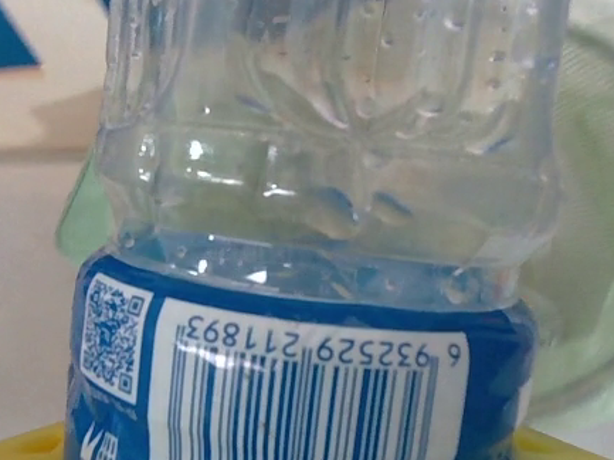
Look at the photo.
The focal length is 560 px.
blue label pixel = (309, 379)
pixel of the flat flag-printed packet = Flat flag-printed packet not found.
